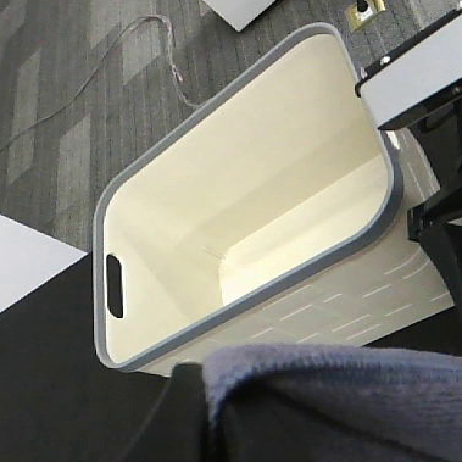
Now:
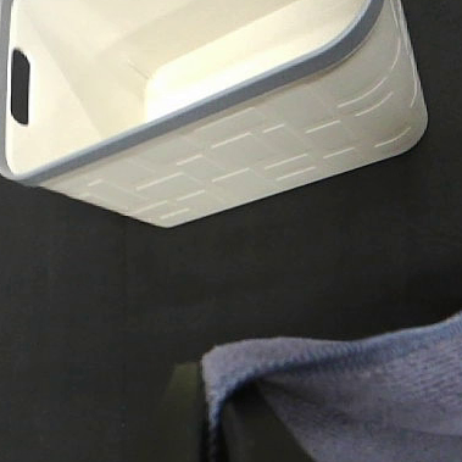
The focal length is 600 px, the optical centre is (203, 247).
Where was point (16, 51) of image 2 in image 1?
[109, 256]
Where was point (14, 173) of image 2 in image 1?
[114, 363]
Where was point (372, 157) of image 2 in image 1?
[431, 309]
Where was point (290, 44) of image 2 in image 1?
[340, 216]
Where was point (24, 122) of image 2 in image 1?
[120, 316]
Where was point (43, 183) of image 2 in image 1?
[140, 368]
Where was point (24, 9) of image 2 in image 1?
[114, 222]
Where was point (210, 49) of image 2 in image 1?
[271, 228]
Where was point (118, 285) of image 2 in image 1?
hidden
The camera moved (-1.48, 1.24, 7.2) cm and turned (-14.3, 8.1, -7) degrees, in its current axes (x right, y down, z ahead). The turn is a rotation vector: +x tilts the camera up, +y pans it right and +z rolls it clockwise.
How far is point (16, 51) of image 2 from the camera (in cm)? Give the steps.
In image 1: (109, 256)
Lens distortion: small
Corrected for the turn = (109, 256) rotated by (14.3, -8.1, 7) degrees = (24, 83)
Disparity in y = 83 - 51 = 32 px
Pixels from centre = 83 - 247 = -164 px
Depth = (focal length × move down - pixels from centre × move ahead) / disparity = (600 × 1.24 - (-164) × 7.2) / 32 = (744 - (-1180.8)) / 32 = 1924.8 / 32 = 60.1 cm
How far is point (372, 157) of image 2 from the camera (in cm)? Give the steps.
In image 1: (431, 309)
Lens distortion: small
Corrected for the turn = (431, 309) rotated by (14.3, -8.1, 7) degrees = (338, 180)
Disparity in x = 338 - 372 = -34 px
Pixels from centre = 338 - 203 = 135 px
Depth = (focal length × move right - pixels from centre × move ahead) / disparity = (600 × (-1.48) - 135 × 7.2) / (-34) = (-888 - 972) / (-34) = -1860 / (-34) = 54.7 cm
